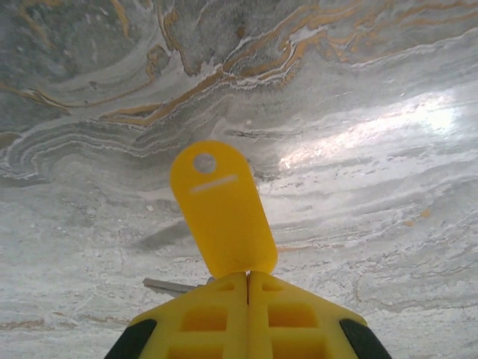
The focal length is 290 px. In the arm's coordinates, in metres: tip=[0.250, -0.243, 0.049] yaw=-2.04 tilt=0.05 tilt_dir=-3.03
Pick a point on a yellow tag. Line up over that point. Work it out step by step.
Yellow tag: at (219, 201)
Going straight down, the gripper lands at: (245, 266)
Gap right in the picture: about -0.008 m
Gap up in the picture: about 0.024 m
Picture right, in the arm's axes = (cos(yaw), sin(yaw)) = (cos(-2.04), sin(-2.04)) = (-0.452, -0.892)
Picture up, in the arm's axes = (-sin(yaw), cos(yaw)) = (0.892, -0.452)
Move = gap right * picture right + gap up * picture up = -0.008 * (-0.452, -0.892) + 0.024 * (0.892, -0.452) = (0.025, -0.004) m
Goal = tip + move = (0.250, -0.243) + (0.025, -0.004) = (0.275, -0.247) m
Distance to move = sqrt(0.025^2 + (-0.004)^2) = 0.025 m
Lined up to begin with (within 0.02 m)? 0.025 >= 0.02, so no
